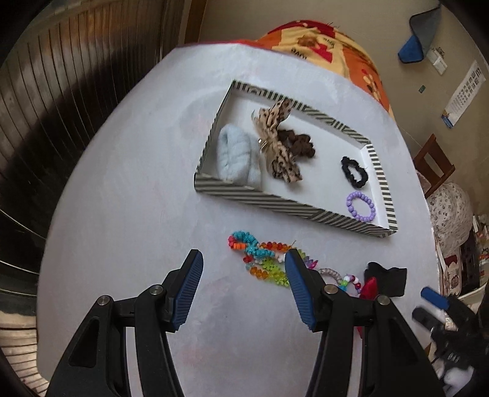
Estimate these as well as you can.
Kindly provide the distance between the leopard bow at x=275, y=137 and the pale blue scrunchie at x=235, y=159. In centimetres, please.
~9.5 centimetres
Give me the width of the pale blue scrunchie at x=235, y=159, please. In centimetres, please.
~5.2 centimetres
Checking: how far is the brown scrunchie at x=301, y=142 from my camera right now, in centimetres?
~26.4 centimetres
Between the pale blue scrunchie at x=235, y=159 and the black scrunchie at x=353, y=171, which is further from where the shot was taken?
The black scrunchie
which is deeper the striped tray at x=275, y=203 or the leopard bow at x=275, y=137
The leopard bow
